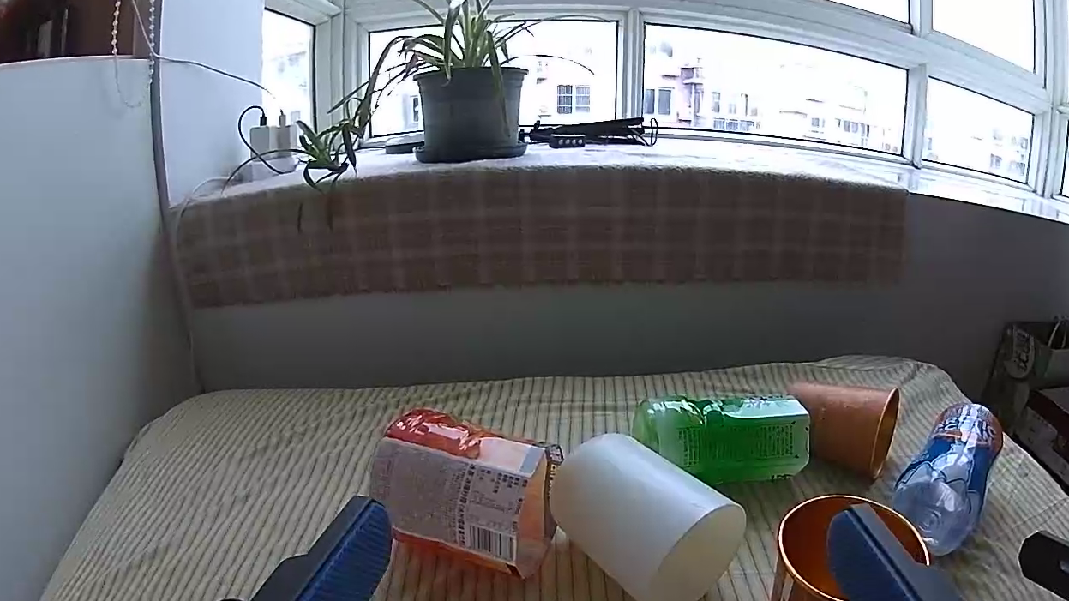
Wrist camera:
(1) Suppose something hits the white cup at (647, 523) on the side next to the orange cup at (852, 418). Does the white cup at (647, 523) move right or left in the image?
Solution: left
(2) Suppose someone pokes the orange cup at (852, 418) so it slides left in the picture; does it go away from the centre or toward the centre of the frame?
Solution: toward the centre
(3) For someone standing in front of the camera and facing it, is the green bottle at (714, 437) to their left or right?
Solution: left
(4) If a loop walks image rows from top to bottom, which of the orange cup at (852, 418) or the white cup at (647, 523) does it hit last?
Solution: the white cup
